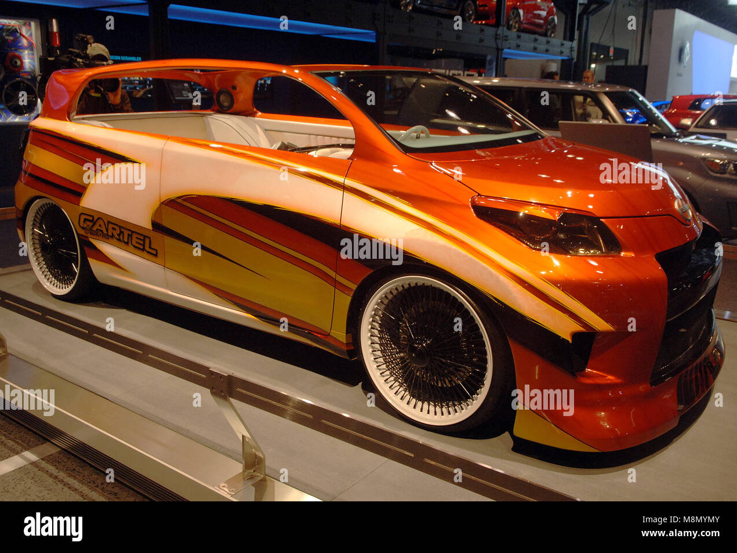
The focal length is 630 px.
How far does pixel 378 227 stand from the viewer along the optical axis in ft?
7.98

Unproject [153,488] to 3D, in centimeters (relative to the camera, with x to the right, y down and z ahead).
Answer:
(-77, 76, 228)

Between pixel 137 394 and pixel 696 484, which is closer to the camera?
pixel 696 484

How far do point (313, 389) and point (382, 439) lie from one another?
94 cm

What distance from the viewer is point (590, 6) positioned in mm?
16128

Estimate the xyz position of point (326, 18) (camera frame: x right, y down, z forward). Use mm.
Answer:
(-629, -3828, 9417)

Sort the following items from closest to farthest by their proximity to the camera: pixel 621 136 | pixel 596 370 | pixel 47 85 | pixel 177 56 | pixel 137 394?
pixel 596 370
pixel 137 394
pixel 47 85
pixel 621 136
pixel 177 56

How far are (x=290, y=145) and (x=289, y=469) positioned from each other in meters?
2.00

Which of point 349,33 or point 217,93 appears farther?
point 349,33

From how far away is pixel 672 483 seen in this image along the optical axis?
218 centimetres

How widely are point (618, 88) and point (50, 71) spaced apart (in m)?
5.45

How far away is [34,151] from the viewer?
12.6 ft

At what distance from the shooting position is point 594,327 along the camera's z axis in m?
2.10

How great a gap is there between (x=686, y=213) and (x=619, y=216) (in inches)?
21.0

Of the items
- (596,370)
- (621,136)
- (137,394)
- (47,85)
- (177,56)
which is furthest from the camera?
(177,56)

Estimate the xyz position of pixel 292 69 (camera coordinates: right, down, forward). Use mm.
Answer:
(-348, -945, 2900)

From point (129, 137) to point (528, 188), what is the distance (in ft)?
7.15

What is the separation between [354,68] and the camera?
3161 mm

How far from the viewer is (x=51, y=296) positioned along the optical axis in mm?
4120

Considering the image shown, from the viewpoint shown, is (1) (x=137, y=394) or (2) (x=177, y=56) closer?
(1) (x=137, y=394)

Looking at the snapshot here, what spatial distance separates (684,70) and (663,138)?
67.5 feet

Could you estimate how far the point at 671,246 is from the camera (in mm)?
2342

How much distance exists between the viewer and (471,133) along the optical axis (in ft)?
10.8
